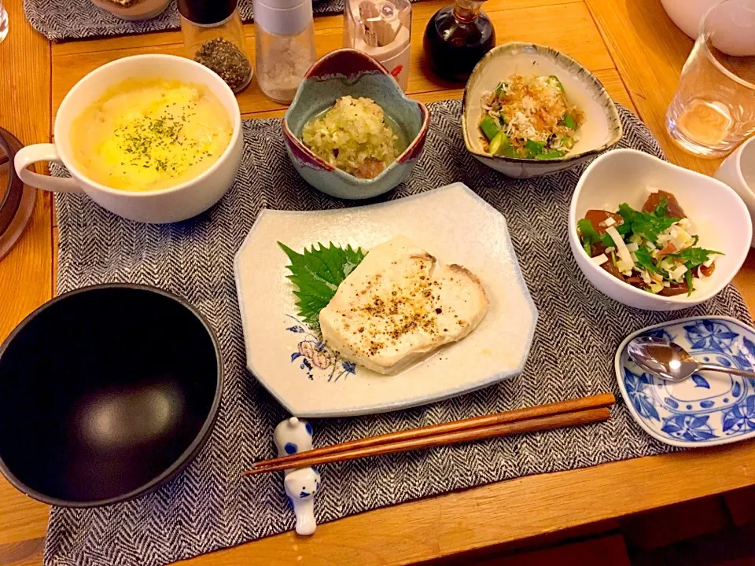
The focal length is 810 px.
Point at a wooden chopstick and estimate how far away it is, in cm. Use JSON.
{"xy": [447, 439], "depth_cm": 49.9}
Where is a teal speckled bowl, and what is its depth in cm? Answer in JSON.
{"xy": [354, 85], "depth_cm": 58.9}
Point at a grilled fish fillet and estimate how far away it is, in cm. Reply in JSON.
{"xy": [401, 306], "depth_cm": 52.5}
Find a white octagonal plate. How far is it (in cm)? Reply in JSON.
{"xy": [368, 228], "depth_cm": 55.6}
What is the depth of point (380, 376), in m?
0.506
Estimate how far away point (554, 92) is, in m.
0.607
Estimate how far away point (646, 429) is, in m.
0.514
